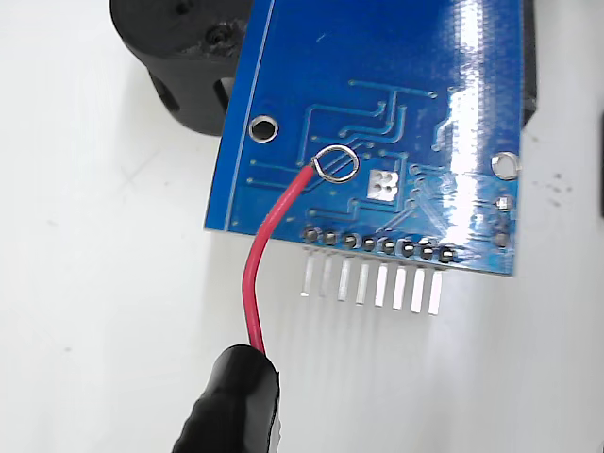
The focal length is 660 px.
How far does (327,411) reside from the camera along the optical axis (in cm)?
25.2

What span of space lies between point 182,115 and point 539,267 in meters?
0.16

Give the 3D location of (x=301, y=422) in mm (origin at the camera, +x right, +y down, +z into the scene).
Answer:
(-7, 78, 252)

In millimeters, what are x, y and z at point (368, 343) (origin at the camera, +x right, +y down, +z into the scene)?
(20, 46, 258)

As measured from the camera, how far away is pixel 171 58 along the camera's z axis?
208mm

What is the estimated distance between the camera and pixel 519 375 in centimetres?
25.1

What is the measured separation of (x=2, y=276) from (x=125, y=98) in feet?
0.34

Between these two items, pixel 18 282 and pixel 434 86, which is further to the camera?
pixel 18 282

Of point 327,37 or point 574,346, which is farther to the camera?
point 574,346

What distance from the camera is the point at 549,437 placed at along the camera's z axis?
0.24m

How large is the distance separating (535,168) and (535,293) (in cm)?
5.5

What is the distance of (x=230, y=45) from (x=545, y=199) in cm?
14.9

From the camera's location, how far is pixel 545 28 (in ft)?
0.93

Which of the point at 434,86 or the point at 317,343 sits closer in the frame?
the point at 434,86

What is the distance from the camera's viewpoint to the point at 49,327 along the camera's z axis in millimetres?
265

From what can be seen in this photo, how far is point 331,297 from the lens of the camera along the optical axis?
263mm

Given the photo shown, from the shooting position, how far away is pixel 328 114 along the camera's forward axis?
193mm

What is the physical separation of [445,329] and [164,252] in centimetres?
12.1

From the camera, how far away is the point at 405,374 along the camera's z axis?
0.25 meters

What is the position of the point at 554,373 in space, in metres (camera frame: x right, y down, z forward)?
(0.098, 0.061, 0.250)

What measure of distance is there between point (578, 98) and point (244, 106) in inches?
6.53
